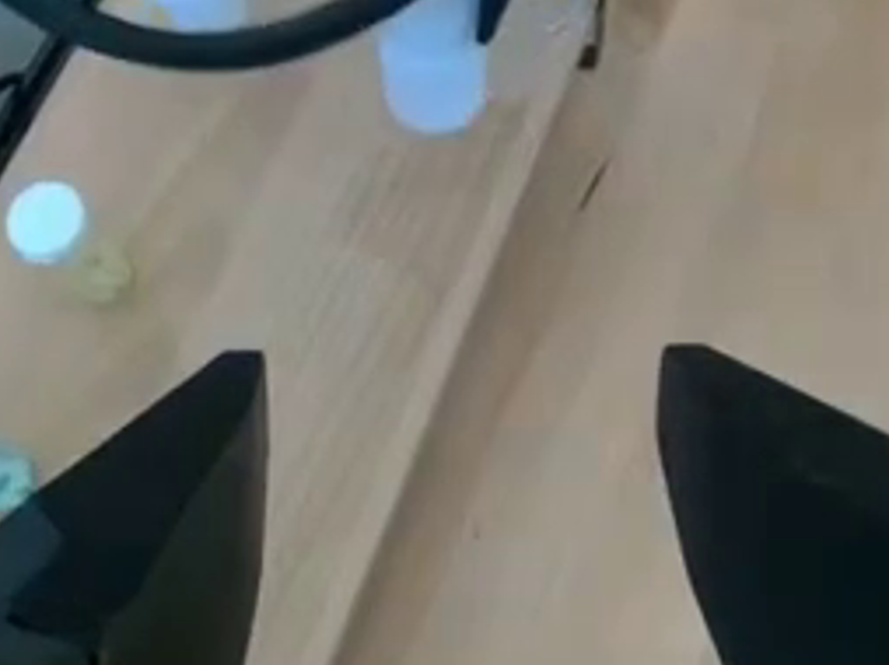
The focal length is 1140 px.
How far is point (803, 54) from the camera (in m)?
0.483
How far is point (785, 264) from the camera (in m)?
0.448
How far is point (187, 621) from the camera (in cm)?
7.5
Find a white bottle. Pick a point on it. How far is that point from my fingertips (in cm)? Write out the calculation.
Where the fingertips would meet: pixel (481, 411), depth ≈ 10.9 cm
White bottle: pixel (432, 54), depth ≈ 33.9 cm
Forward = object depth - fingertip depth = 33.9 - 10.9 = 23.0 cm
Right of the fingertips ≈ 0.8 cm
Down from the fingertips ≈ -6.7 cm
Straight-line distance = √(forward² + right² + down²) = √(23.0² + 0.8² + (-6.7)²) = 24.0 cm
